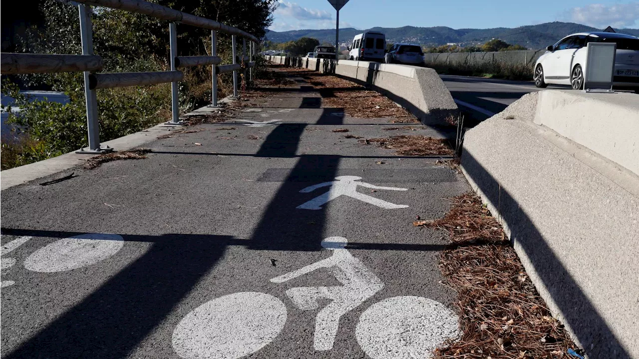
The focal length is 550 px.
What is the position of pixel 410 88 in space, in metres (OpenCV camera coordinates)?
(1.58, -1.59, 9.61)

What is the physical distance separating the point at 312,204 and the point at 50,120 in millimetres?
5167

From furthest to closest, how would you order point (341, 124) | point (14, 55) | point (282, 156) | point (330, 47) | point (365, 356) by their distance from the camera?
1. point (330, 47)
2. point (341, 124)
3. point (282, 156)
4. point (14, 55)
5. point (365, 356)

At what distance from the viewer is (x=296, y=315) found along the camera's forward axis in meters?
2.50

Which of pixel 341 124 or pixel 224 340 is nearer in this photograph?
pixel 224 340

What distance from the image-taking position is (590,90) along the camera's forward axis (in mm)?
3410

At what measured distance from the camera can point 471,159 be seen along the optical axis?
15.7 feet

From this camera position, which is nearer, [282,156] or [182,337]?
[182,337]

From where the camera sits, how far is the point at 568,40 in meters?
15.1

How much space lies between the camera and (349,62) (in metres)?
21.8

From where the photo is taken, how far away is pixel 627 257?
1889 mm

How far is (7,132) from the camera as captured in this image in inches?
456

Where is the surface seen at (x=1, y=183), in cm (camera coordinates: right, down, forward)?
(-257, 3, 445)

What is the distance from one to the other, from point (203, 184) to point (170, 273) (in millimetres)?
1905

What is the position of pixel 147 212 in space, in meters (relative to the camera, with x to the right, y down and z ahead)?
(-1.22, 0.24, 3.90)

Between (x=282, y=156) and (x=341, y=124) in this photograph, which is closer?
(x=282, y=156)

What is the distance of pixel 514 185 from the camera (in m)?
3.41

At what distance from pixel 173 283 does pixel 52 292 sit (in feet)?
1.85

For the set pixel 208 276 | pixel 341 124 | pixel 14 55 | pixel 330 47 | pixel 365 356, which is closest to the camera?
pixel 365 356

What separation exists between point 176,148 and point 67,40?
11.7 meters

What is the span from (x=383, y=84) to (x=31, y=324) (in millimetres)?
11640

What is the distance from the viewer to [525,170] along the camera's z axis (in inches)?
127

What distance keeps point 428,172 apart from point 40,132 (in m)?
5.54
